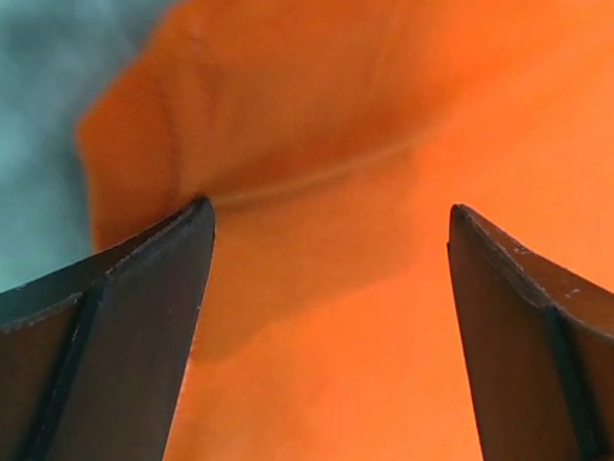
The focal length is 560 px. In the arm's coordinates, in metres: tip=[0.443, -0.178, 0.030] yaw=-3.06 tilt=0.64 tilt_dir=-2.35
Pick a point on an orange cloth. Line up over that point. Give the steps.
Orange cloth: pixel (526, 13)
Where the gripper would land: (303, 188)
Error right in the picture ≈ 0.078 m
Error up in the picture ≈ 0.042 m
Picture right, in the arm's axes = (cos(yaw), sin(yaw)) = (cos(-3.06), sin(-3.06)) = (-0.997, -0.082)
Picture up, in the arm's axes = (-sin(yaw), cos(yaw)) = (0.082, -0.997)
Move = error right × picture right + error up × picture up = 0.078 × (-0.997, -0.082) + 0.042 × (0.082, -0.997) = (-0.074, -0.048) m
Target = tip + move = (0.443, -0.178) + (-0.074, -0.048) = (0.369, -0.226) m
Length of the move = √((-0.074)² + (-0.048)²) = 0.088 m
Already lined up (within 0.02 m)? 0.088 ≥ 0.02, so no
